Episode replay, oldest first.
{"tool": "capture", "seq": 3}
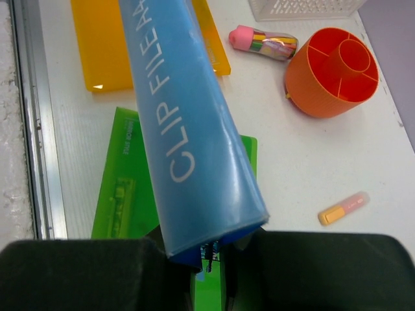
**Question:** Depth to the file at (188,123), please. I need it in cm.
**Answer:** 8.0 cm

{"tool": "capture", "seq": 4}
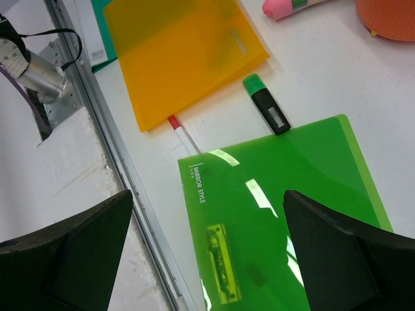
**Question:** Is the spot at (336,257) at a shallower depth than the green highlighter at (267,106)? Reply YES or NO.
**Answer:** YES

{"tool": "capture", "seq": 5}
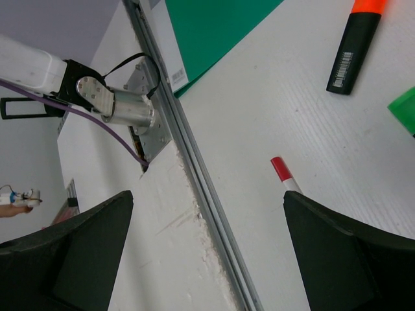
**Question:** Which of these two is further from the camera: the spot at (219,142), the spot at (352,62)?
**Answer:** the spot at (219,142)

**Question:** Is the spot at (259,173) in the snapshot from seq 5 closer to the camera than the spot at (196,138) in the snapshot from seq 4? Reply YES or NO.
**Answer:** YES

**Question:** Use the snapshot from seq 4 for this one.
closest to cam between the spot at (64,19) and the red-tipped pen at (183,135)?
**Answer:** the red-tipped pen at (183,135)

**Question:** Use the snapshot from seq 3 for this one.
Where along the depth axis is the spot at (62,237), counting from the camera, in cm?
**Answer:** 34.7 cm

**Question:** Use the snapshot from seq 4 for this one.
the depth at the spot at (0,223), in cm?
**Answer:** 51.2 cm

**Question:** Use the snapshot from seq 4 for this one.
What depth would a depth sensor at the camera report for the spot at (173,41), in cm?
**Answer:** 45.0 cm

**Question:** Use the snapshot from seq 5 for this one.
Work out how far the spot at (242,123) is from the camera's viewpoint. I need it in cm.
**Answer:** 34.5 cm

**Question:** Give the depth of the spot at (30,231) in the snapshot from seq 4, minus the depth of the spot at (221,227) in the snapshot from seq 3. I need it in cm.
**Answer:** 41.7 cm

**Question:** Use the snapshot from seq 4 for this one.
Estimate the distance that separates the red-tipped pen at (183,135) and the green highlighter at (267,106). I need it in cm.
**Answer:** 14.0 cm

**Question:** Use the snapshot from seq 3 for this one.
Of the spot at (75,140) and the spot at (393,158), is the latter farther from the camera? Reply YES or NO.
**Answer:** YES

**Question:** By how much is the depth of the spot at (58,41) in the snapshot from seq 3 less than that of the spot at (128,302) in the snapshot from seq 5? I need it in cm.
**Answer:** 14.1 cm

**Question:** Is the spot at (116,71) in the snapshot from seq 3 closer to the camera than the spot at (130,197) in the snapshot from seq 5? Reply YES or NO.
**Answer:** NO

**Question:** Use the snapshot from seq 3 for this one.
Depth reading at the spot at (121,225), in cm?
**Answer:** 34.9 cm

